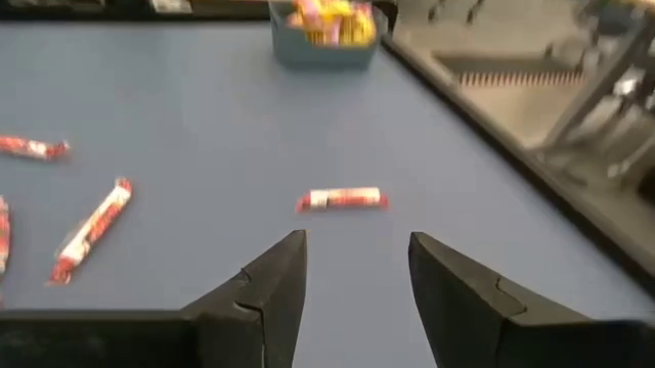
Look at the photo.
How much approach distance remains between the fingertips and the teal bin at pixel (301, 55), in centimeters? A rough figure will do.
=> about 37 centimeters
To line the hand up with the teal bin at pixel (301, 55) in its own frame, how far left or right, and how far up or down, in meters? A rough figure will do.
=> left 0.05 meters, up 0.06 meters
